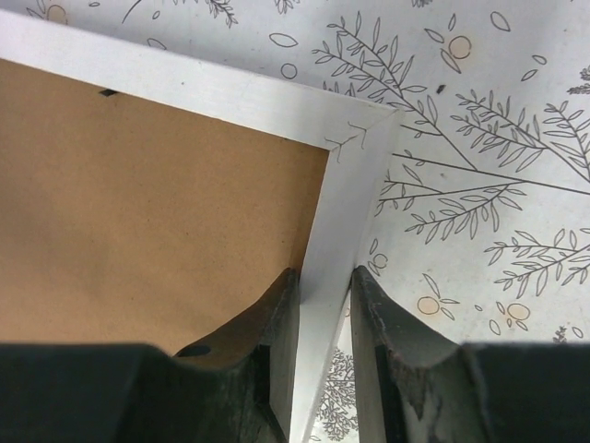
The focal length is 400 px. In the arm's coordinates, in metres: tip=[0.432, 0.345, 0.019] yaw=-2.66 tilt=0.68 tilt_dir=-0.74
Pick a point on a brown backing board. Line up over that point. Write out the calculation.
Brown backing board: pixel (123, 208)
Going straight down, the gripper lands at: (324, 275)
Offset right in the picture ≈ -0.088 m
Offset up in the picture ≈ 0.022 m
Picture right, in the arm's axes = (cos(yaw), sin(yaw)) = (cos(-2.66), sin(-2.66)) = (-0.886, -0.463)
Picture up, in the arm's axes = (-sin(yaw), cos(yaw)) = (0.463, -0.886)
Move = offset right × picture right + offset up × picture up = -0.088 × (-0.886, -0.463) + 0.022 × (0.463, -0.886) = (0.088, 0.021) m
Goal = tip + move = (0.432, 0.345) + (0.088, 0.021) = (0.520, 0.366) m
Length of the move = √(0.088² + 0.021²) = 0.090 m
Lined up before moving (within 0.02 m)? 0.090 ≥ 0.02, so no
